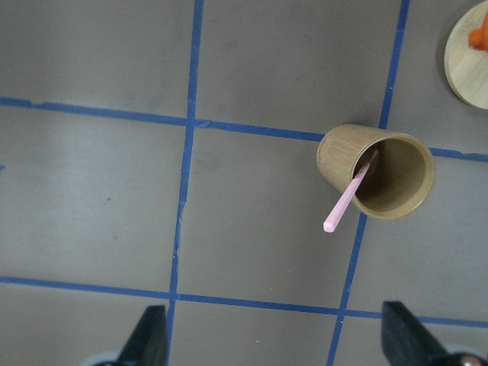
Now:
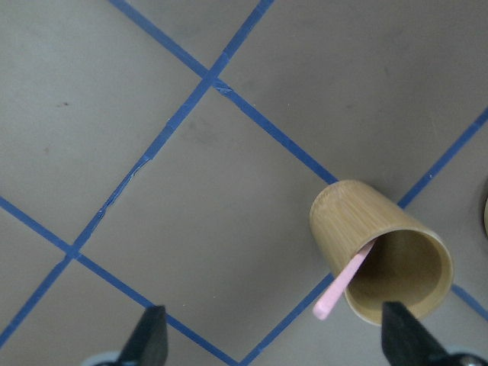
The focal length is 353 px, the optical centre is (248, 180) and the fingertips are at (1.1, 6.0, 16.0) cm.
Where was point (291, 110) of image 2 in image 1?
[259, 108]
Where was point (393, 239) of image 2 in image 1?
[386, 151]
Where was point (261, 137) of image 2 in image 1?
[250, 139]
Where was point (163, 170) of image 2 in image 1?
[198, 203]
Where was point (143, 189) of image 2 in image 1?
[193, 224]
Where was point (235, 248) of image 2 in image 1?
[282, 226]
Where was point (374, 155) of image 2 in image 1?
[339, 100]
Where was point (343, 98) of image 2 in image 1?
[290, 76]
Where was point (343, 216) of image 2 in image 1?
[335, 159]
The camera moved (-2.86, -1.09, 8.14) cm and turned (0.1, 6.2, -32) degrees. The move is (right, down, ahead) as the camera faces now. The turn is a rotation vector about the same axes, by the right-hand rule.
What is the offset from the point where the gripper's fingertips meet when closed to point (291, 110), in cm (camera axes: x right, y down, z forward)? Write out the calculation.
Match in image 1: (259, 108)
Lens distortion: small
Without the rotation = (259, 108) rotated by (-0.1, -6.2, 32) degrees = (259, 115)
Shift in x = 259 − 291 = -32 px
Pixels from centre = 259 − 248 = 11 px
Depth = (focal length × move right − pixels from centre × move ahead) / shift = (353 × (-2.86) − 11 × 8.14) / (-32) = (-1009.58 − 89.54) / (-32) = -1099.12 / (-32) = 34.3 cm
Right of the camera = (x − centre x) × depth / focal length = (291 − 248) × 34.3 / 353 = 4.2 cm
Down from the camera = (y − centre y) × depth / focal length = (110 − 180) × 34.3 / 353 = -6.8 cm
From the fingertips = (right, down, depth) − fingertips = (4.2, -6.8, 34.3) − (1.1, 6.0, 16.0) = (3.1, -12.8, 18.3) cm
Is that point where the fingertips would close? no
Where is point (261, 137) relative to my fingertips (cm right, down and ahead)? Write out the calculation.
Match in image 1: (250, 139)
Lens distortion: small
Without the rotation = (250, 139) rotated by (-0.1, -6.2, 32) degrees = (235, 136)
Shift in x = 235 − 261 = -26 px
Pixels from centre = 235 − 248 = -13 px
Depth = (focal length × move right − pixels from centre × move ahead) / shift = (353 × (-2.86) − (-13) × 8.14) / (-26) = (-1009.58 − (-105.82)) / (-26) = -903.76 / (-26) = 34.8 cm
Right of the camera = (x − centre x) × depth / focal length = (261 − 248) × 34.8 / 353 = 1.3 cm
Down from the camera = (y − centre y) × depth / focal length = (137 − 180) × 34.8 / 353 = -4.2 cm
From the fingertips = (right, down, depth) − fingertips = (1.3, -4.2, 34.8) − (1.1, 6.0, 16.0) = (0.2, -10.2, 18.8) cm
Is that point where the fingertips would close? no
